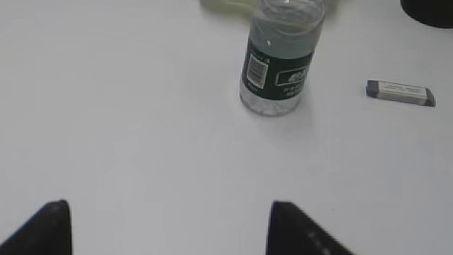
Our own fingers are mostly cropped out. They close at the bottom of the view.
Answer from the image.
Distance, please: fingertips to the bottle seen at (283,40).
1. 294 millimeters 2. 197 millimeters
1

